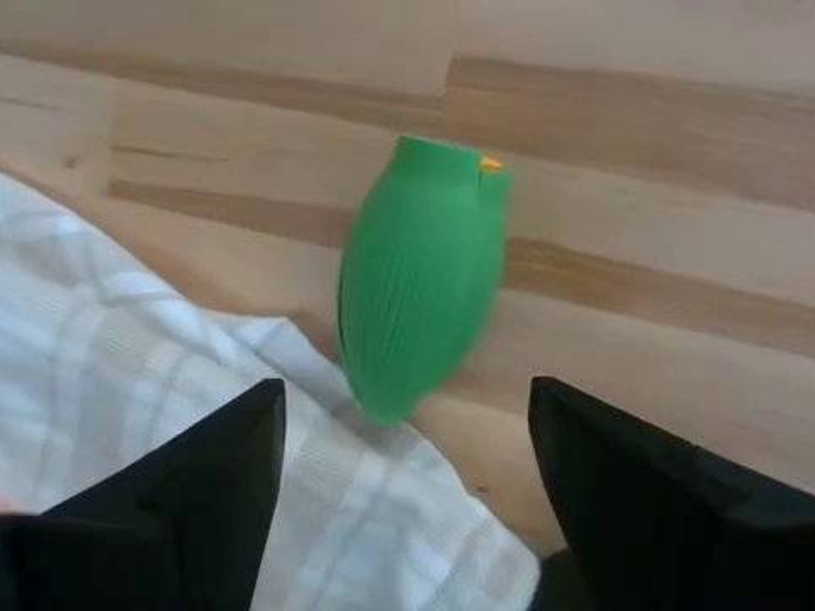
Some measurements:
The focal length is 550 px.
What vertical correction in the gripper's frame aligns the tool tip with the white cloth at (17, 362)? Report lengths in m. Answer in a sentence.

Move 0.032 meters down.

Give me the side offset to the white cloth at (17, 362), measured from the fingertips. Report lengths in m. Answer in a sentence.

My estimate is 0.135 meters to the left.

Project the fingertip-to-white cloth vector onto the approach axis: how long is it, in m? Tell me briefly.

Close to 0.080 meters.

